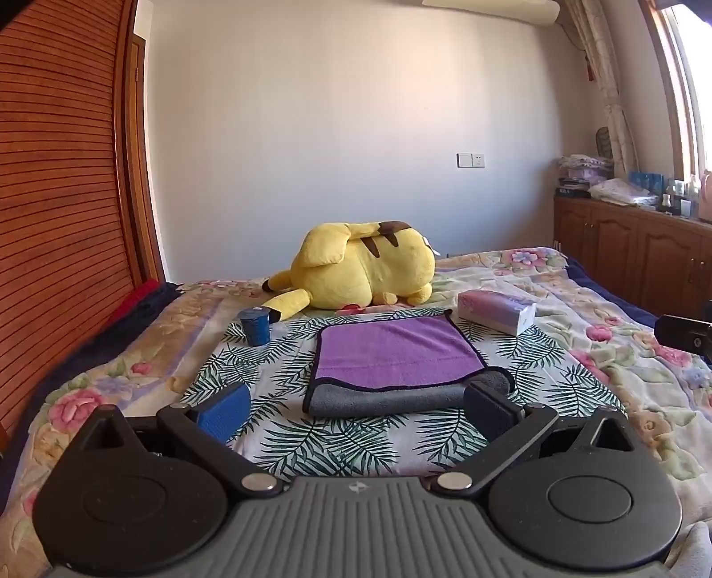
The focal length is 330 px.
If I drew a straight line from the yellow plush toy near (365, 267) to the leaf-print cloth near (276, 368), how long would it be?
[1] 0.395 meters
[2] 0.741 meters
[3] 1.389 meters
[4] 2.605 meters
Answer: [1]
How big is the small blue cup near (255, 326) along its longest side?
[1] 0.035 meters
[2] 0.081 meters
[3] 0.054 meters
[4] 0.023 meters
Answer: [2]
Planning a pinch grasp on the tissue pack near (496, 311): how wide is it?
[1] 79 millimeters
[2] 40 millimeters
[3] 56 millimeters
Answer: [1]
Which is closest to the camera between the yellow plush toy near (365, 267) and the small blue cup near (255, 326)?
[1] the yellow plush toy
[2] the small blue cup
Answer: [2]
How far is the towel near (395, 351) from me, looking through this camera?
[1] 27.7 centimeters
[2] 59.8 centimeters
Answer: [2]
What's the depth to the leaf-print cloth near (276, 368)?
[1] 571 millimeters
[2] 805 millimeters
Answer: [1]
